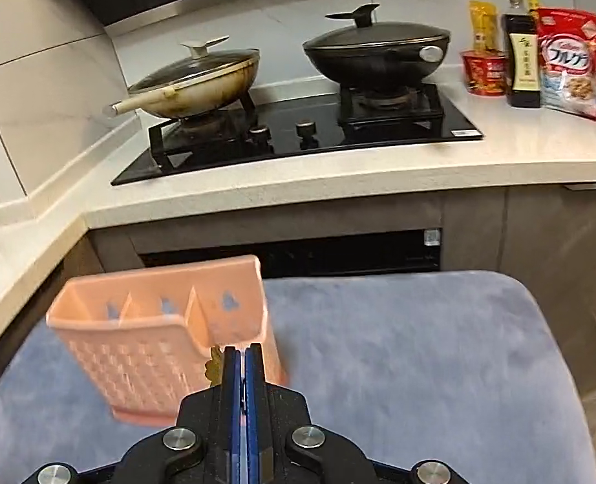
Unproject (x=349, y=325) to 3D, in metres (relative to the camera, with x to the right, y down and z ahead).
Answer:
(0.059, 0.092, 0.441)

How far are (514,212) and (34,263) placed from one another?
33.15 inches

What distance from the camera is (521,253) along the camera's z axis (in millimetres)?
683

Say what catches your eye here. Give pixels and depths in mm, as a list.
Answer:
- hob (306, 136): 758 mm

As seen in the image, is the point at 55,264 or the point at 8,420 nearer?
the point at 8,420

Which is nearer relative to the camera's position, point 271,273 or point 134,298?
point 134,298

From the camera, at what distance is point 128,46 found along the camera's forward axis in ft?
3.513

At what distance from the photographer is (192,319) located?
322mm

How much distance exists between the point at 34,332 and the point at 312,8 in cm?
103.1

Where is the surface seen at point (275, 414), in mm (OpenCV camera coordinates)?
(-5, 42, 91)

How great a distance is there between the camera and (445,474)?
2.58 inches

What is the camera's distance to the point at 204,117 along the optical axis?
2.994 ft

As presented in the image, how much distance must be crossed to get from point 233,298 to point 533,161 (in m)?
0.541

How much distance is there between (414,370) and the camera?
374mm

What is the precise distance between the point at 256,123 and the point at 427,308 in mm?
670

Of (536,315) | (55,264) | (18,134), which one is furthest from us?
(18,134)

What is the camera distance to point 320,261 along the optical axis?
29.22 inches

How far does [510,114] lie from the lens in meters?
0.774
